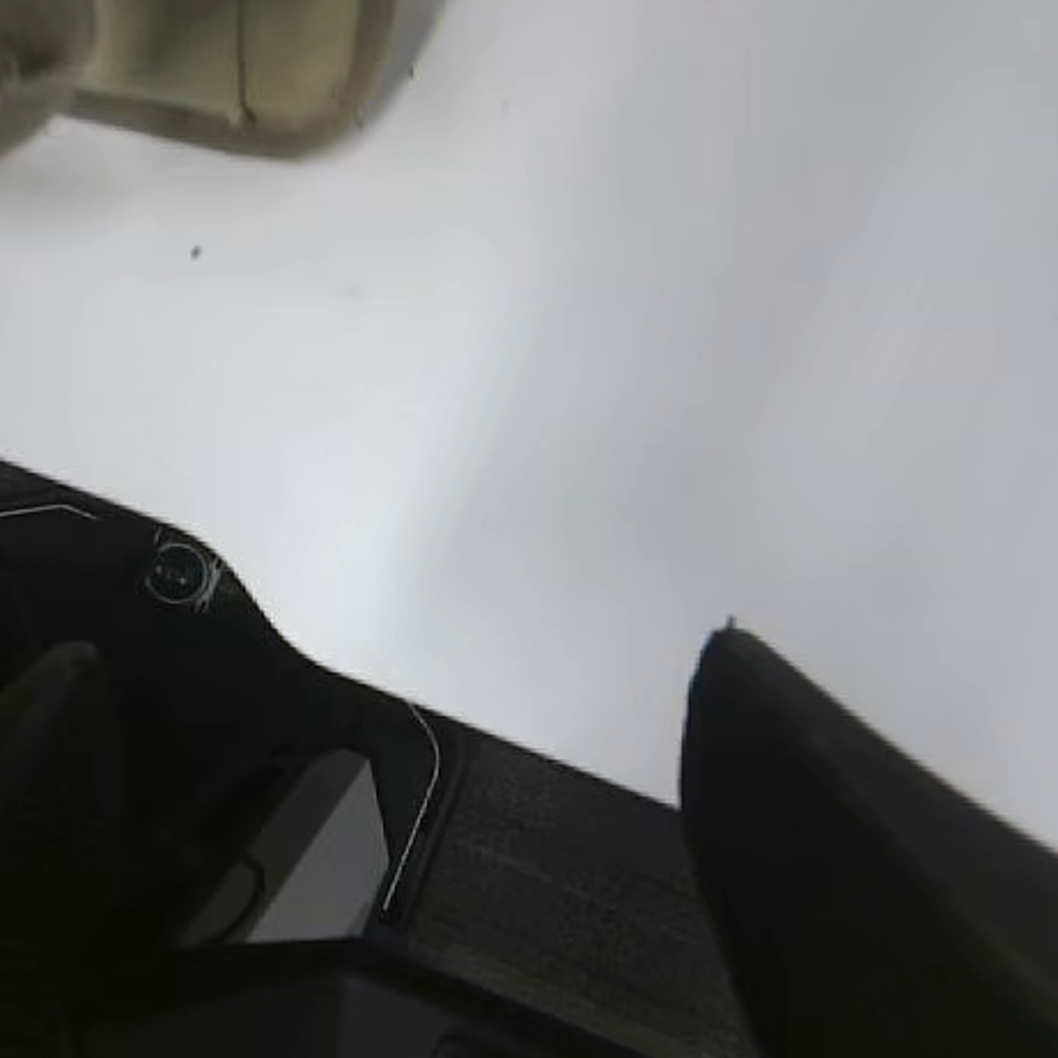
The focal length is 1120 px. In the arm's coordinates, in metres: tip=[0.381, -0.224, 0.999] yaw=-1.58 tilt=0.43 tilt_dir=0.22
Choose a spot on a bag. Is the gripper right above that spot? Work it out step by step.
Bag: at (253, 69)
Going straight down, the gripper lands at: (465, 575)
Error right in the picture: about -0.060 m
Error up in the picture: about 0.148 m
Picture right, in the arm's axes = (cos(yaw), sin(yaw)) = (cos(-1.58), sin(-1.58)) = (-0.009, -1.000)
Picture up, in the arm's axes = (-sin(yaw), cos(yaw)) = (1.000, -0.009)
Move = error right * picture right + error up * picture up = -0.060 * (-0.009, -1.000) + 0.148 * (1.000, -0.009) = (0.149, 0.059) m
New position = tip + move = (0.381, -0.224) + (0.149, 0.059) = (0.530, -0.165) m
Length of the move = sqrt(0.149^2 + 0.059^2) = 0.160 m
Lined up (within 0.02 m)? 0.160 >= 0.02, so no
